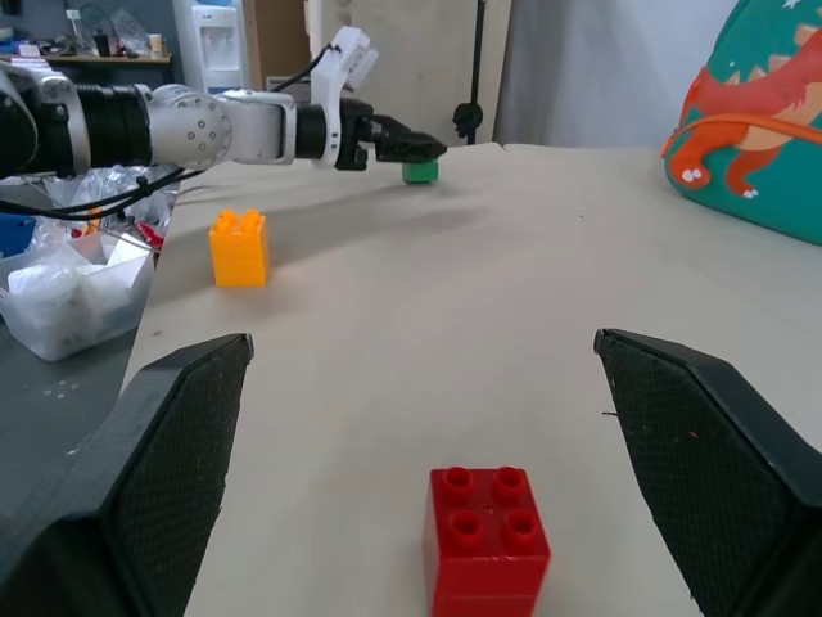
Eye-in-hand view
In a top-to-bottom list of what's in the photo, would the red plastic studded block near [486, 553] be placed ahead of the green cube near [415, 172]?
no
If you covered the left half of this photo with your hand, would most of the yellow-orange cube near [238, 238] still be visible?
no
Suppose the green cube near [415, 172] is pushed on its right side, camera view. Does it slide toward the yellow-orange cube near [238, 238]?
yes
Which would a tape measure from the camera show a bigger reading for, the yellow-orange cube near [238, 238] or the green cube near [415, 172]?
the green cube
